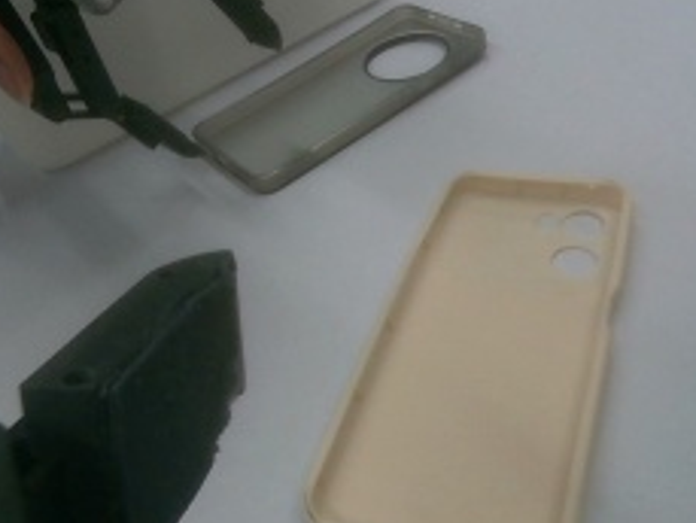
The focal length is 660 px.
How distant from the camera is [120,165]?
38.0 centimetres

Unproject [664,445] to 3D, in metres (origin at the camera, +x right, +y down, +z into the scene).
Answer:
(0.097, 0.056, 0.192)

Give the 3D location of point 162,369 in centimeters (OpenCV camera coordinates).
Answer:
(-2.0, 1.2, 7.4)

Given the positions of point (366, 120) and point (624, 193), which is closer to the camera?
point (624, 193)

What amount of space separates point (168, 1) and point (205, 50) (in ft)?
0.114

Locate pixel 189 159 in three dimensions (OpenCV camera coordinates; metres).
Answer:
(-0.083, -0.055, 0.365)

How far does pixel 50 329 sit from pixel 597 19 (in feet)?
1.102

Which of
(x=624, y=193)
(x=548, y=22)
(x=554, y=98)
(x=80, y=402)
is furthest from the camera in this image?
(x=548, y=22)

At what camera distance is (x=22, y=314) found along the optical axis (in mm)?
310

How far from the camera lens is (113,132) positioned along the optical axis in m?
0.393

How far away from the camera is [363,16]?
44.5 cm

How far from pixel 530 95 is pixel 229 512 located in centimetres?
24.6

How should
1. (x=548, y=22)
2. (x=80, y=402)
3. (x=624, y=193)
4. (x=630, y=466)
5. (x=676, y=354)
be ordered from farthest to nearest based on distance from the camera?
1. (x=548, y=22)
2. (x=624, y=193)
3. (x=676, y=354)
4. (x=630, y=466)
5. (x=80, y=402)

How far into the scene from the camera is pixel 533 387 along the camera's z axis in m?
0.217

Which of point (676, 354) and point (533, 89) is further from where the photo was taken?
point (533, 89)

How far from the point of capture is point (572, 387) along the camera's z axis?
21.4cm

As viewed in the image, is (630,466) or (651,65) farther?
(651,65)

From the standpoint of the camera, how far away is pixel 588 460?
0.642ft

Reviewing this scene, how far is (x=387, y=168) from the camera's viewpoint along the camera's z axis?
1.061ft

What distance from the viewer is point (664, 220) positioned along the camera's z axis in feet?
0.837

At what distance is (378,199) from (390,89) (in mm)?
95

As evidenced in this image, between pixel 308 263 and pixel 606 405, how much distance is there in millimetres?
138

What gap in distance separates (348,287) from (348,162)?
0.086 m
